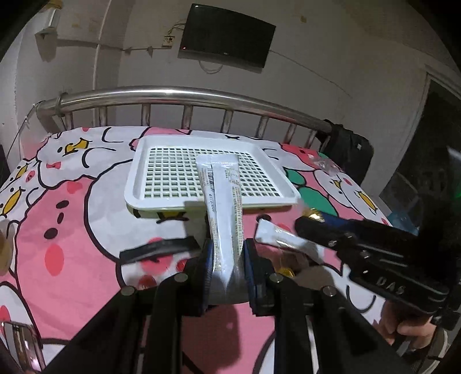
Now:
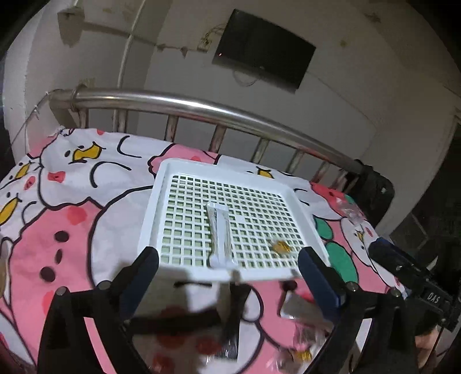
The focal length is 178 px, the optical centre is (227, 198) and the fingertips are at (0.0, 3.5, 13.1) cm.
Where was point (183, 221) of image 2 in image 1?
[161, 177]
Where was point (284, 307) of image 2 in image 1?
[258, 233]
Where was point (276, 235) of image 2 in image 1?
[245, 180]
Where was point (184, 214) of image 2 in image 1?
[162, 173]
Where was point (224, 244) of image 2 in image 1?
[197, 190]
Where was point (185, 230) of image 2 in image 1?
[163, 183]
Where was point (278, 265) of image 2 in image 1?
[249, 202]
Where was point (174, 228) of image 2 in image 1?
[154, 182]
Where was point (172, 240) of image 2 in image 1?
[153, 190]
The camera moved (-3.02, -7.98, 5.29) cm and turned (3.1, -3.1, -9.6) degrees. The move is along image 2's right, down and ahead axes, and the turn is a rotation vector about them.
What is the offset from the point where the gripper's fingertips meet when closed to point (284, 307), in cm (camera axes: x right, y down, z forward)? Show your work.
Same point in image 1: (258, 233)
Lens distortion: too large to triangulate
Depth by eye ≈ 21.0 cm
Right of the camera ≈ 8.1 cm
Down from the camera ≈ 15.5 cm
From the fingertips = (right, down, depth) − fingertips = (8.1, 15.5, 21.0) − (0.0, 3.5, 13.1) = (8.1, 12.0, 7.9) cm
Between the fingers? no
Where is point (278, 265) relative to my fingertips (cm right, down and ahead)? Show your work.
Same point in image 1: (249, 202)
Lens distortion: too large to triangulate
Depth by eye ≈ 26.5 cm
Right of the camera ≈ 8.3 cm
Down from the camera ≈ 11.0 cm
From the fingertips = (right, down, depth) − fingertips = (8.3, 11.0, 26.5) − (0.0, 3.5, 13.1) = (8.3, 7.5, 13.4) cm
Between the fingers? no
